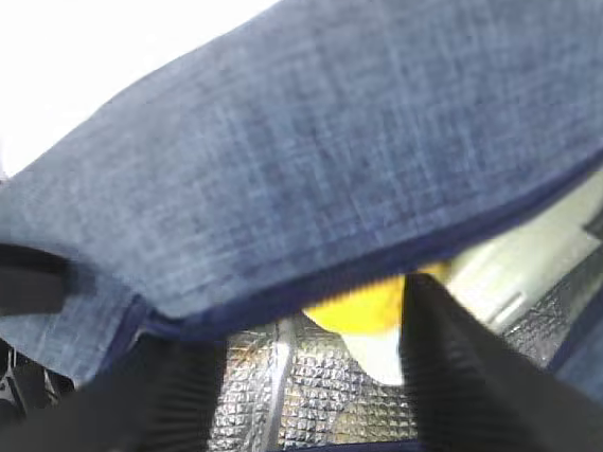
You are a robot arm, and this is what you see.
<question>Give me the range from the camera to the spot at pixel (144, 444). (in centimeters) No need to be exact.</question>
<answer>Roughly 7 cm.</answer>
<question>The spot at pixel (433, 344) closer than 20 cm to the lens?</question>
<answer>yes</answer>
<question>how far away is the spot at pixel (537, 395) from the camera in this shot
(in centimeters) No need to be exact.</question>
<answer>That's 7 cm.</answer>
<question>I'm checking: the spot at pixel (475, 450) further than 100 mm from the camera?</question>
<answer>no</answer>
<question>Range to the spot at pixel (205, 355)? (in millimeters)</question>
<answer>101 mm, roughly.</answer>
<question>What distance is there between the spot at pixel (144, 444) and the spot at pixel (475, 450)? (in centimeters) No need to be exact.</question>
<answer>roughly 5 cm</answer>
